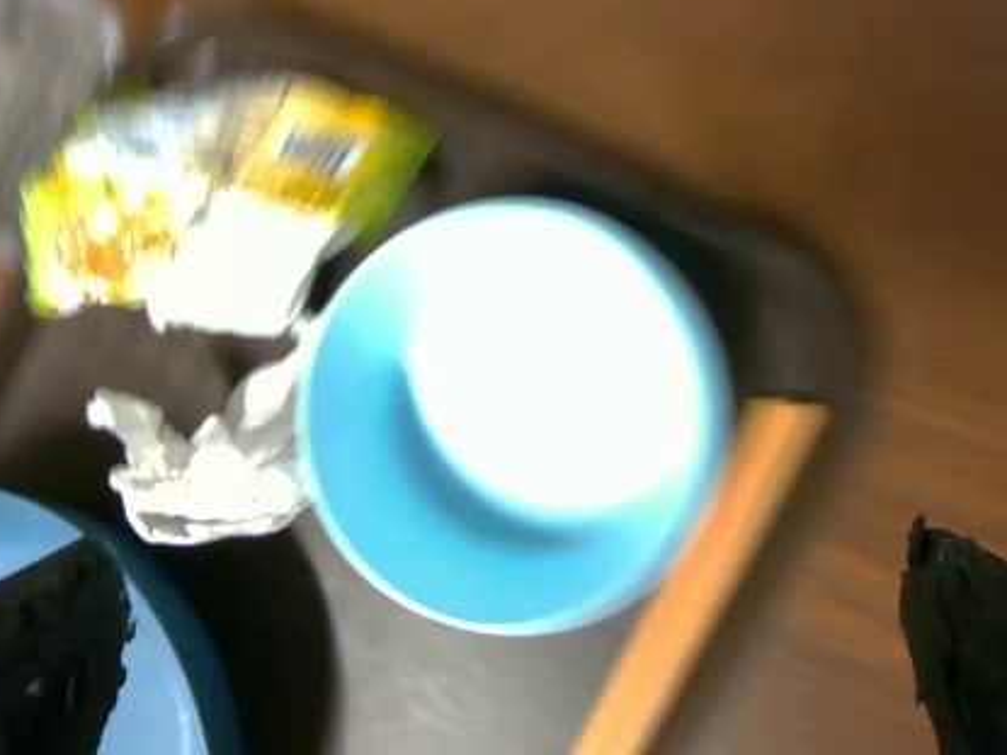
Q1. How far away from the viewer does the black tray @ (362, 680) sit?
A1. It's roughly 27.4 cm from the lens.

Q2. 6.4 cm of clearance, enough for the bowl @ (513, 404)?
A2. No.

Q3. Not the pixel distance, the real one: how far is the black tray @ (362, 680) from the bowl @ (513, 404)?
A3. I'd say 11.2 cm.

